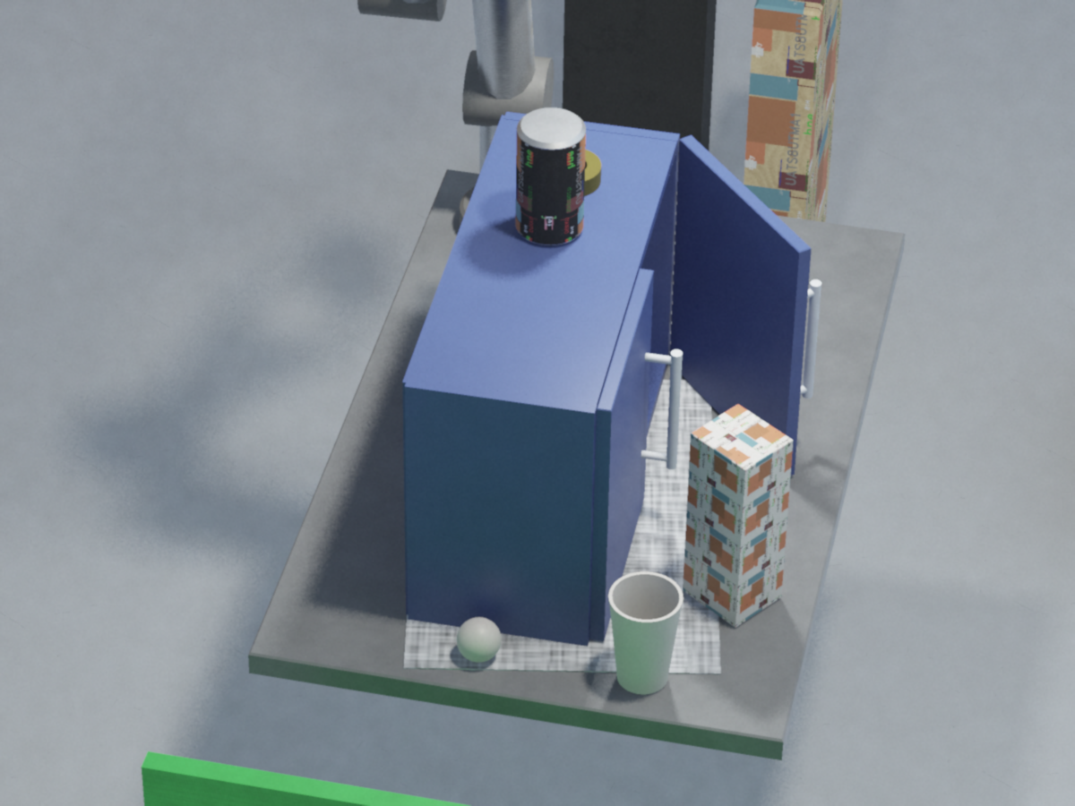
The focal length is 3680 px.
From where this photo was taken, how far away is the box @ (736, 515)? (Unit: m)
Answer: 3.47 m.
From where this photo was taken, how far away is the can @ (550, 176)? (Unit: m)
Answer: 3.48 m.
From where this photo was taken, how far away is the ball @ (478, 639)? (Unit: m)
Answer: 3.49 m.
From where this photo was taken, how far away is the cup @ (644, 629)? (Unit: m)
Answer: 3.42 m.
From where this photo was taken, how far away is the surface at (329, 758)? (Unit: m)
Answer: 4.57 m.
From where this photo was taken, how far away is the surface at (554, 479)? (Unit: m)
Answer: 3.41 m.
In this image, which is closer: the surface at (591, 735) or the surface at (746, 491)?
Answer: The surface at (746, 491).
